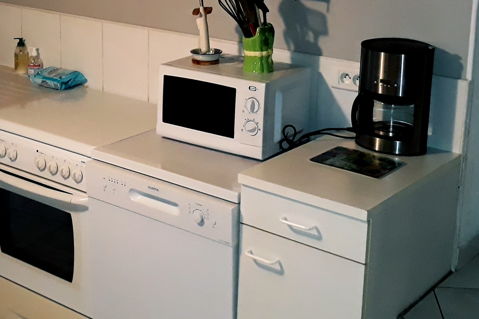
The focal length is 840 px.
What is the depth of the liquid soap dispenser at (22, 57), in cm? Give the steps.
Opposite edges: (21, 37), (21, 74)
Actual span ~ 17.1 cm
Span in pixels = 74 - 37 = 37 px
Depth = focal length * actual span / span in pixels = 840 * 17.1 / 37 = 388.2 cm
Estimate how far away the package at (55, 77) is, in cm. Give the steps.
Opposite edges: (31, 75), (85, 83)
Actual span ~ 23.6 cm
Span in pixels = sqrt((85 - 31)**2 + (83 - 75)**2) = 55 px
Depth = focal length * actual span / span in pixels = 840 * 23.6 / 55 = 360.4 cm
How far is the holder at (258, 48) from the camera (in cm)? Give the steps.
Opposite edges: (262, 23), (260, 73)
Actual span ~ 16.7 cm
Span in pixels = sqrt((262 - 260)**2 + (73 - 23)**2) = 50 px
Depth = focal length * actual span / span in pixels = 840 * 16.7 / 50 = 280.6 cm
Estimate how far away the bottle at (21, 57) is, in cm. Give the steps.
Opposite edges: (21, 37), (21, 74)
Actual span ~ 17.0 cm
Span in pixels = 74 - 37 = 37 px
Depth = focal length * actual span / span in pixels = 840 * 17.0 / 37 = 385.9 cm
